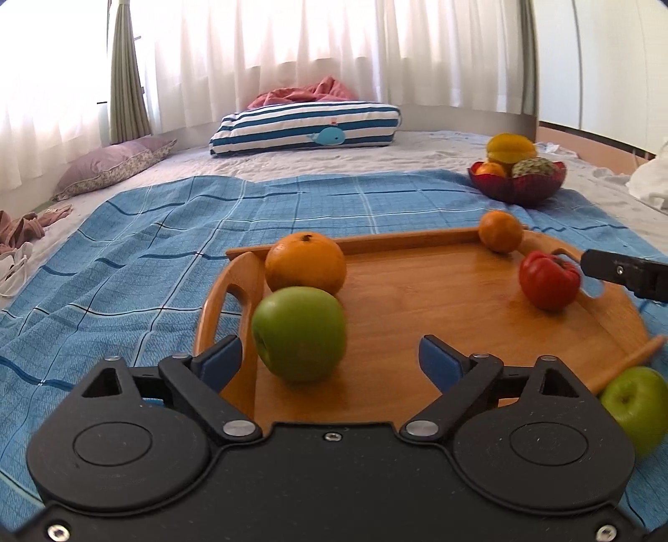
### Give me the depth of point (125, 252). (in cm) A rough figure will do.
It's roughly 37 cm from the lens.

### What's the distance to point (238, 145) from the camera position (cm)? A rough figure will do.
Looks like 107 cm.

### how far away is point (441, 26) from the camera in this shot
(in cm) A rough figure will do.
Roughly 126 cm.

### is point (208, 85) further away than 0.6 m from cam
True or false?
True

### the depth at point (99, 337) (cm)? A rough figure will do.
Estimated at 22 cm.

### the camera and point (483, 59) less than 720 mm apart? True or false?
False

